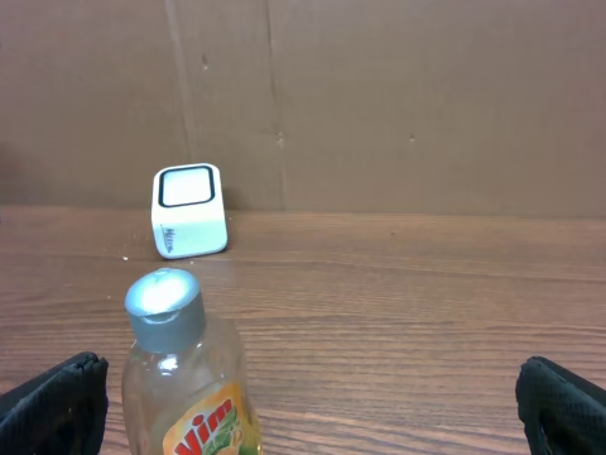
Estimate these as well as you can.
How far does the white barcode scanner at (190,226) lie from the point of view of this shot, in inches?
I'd say 20.1 inches.
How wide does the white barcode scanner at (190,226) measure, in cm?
Looks like 8.6 centimetres.
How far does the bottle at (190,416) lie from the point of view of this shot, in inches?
It's roughly 7.0 inches from the lens.
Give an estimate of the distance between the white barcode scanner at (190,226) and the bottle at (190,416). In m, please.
~0.358 metres
